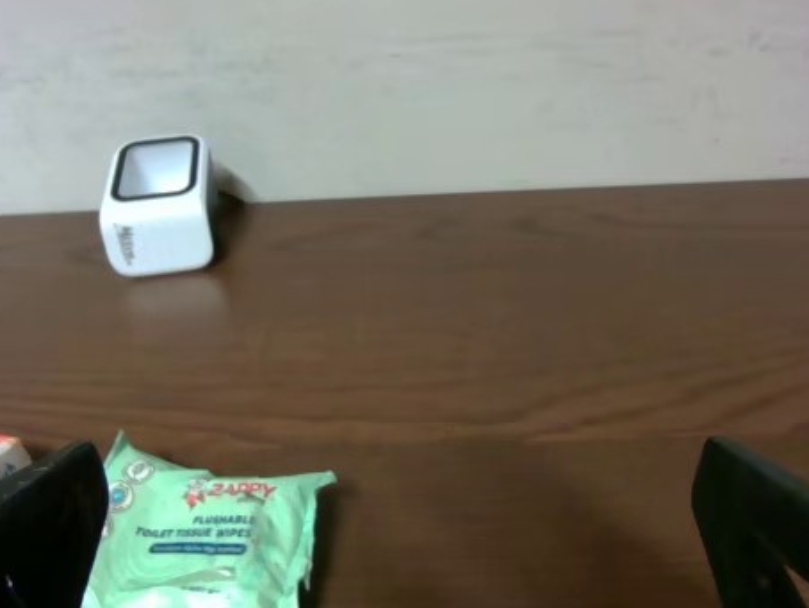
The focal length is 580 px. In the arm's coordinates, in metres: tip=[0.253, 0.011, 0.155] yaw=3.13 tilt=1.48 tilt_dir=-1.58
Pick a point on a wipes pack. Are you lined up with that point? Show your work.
Wipes pack: at (204, 528)
Going straight down, the gripper lands: below the image
Error right in the image ≈ -0.094 m
Error up in the image ≈ 0.097 m
Image right, in the arm's axes = (cos(yaw), sin(yaw)) = (cos(3.13), sin(3.13)) = (-1.000, 0.012)
Image up, in the arm's axes = (-sin(yaw), cos(yaw)) = (-0.012, -1.000)
Move = error right × image right + error up × image up = -0.094 × (-1.000, 0.012) + 0.097 × (-0.012, -1.000) = (0.093, -0.098) m
New position = tip + move = (0.253, 0.011) + (0.093, -0.098) = (0.346, -0.087) m
Length of the move = √(0.093² + (-0.098)²) = 0.135 m
Lined up (within 0.02 m)? 0.135 ≥ 0.02, so no
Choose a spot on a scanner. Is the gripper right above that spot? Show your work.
Scanner: at (159, 205)
Going straight down, the gripper lands: below the image
Error right in the image ≈ -0.201 m
Error up in the image ≈ 0.372 m
Image right, in the arm's axes = (cos(yaw), sin(yaw)) = (cos(3.13), sin(3.13)) = (-1.000, 0.012)
Image up, in the arm's axes = (-sin(yaw), cos(yaw)) = (-0.012, -1.000)
Move = error right × image right + error up × image up = -0.201 × (-1.000, 0.012) + 0.372 × (-0.012, -1.000) = (0.197, -0.374) m
New position = tip + move = (0.253, 0.011) + (0.197, -0.374) = (0.450, -0.363) m
Length of the move = √(0.197² + (-0.374)²) = 0.423 m
Lined up (within 0.02 m)? 0.423 ≥ 0.02, so no
